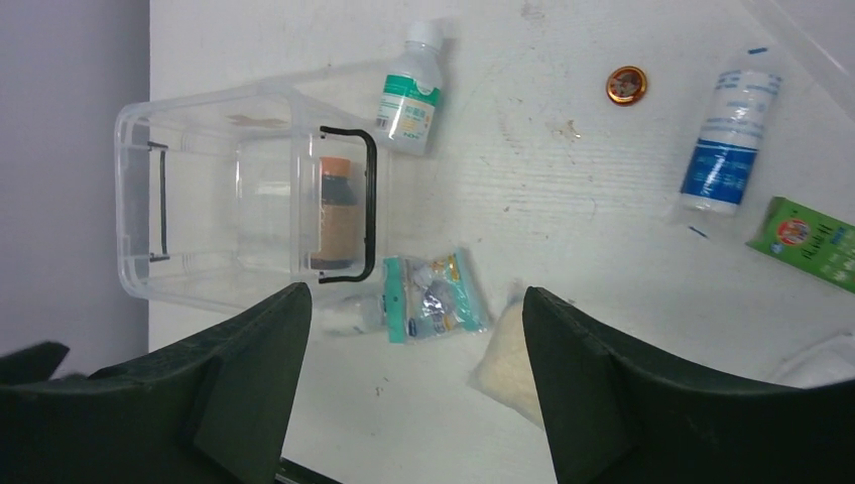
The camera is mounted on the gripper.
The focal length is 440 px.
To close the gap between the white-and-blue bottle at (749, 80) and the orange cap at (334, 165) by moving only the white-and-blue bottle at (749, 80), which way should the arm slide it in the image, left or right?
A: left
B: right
A
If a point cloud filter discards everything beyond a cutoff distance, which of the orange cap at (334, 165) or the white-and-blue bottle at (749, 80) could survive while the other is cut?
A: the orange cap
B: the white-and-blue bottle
B
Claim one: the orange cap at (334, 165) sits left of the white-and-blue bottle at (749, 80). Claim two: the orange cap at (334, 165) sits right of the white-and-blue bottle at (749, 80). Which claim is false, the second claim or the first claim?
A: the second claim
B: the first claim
A
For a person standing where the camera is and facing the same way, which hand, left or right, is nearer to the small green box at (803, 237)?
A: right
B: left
A
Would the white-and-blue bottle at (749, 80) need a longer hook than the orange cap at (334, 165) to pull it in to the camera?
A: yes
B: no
B
